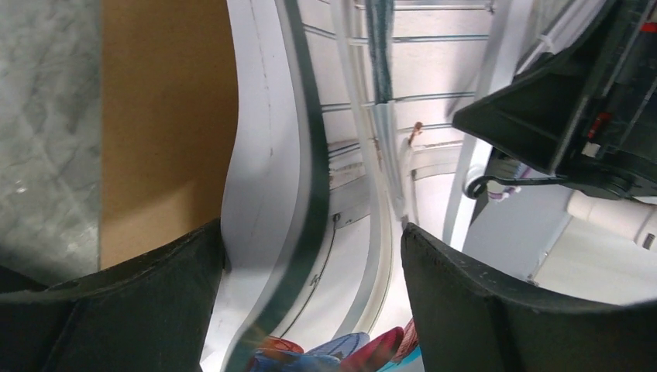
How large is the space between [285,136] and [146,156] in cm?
6.6

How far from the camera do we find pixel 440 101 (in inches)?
10.09

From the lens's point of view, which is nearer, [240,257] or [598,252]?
[240,257]

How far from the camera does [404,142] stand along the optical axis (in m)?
0.246

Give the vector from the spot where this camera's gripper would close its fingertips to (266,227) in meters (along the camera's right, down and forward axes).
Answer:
(-0.022, 0.000, 0.003)

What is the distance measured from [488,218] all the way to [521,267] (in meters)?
0.272

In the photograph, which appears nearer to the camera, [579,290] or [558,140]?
[558,140]

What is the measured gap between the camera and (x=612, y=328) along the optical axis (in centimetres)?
4.3

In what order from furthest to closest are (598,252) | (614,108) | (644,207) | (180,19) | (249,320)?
(598,252) → (644,207) → (614,108) → (249,320) → (180,19)

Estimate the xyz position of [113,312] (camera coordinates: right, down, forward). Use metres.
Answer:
(-0.045, 0.026, 0.069)

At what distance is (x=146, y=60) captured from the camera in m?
0.140

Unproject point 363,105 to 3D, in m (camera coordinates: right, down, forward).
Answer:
(0.022, -0.051, 0.206)

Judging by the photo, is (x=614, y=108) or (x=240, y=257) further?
(x=614, y=108)

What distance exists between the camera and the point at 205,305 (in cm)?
12.2

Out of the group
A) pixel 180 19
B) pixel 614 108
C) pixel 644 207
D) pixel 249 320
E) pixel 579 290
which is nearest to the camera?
pixel 180 19

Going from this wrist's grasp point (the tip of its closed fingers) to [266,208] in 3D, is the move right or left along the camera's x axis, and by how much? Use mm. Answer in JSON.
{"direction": "left", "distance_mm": 21}

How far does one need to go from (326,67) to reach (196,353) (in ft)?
0.487

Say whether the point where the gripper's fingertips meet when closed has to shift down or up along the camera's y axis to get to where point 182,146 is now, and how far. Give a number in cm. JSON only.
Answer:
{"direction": "up", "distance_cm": 3.8}

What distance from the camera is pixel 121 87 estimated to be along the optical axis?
13.7cm

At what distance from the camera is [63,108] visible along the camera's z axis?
0.128 metres

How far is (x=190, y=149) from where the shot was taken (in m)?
0.164

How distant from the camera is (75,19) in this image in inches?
4.81

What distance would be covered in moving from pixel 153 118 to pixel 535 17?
384mm

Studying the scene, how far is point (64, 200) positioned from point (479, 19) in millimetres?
285

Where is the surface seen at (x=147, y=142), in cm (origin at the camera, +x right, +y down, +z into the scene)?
(-8.1, -2.0, 15.0)

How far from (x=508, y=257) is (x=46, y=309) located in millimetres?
622

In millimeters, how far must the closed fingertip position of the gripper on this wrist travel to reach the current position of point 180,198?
72
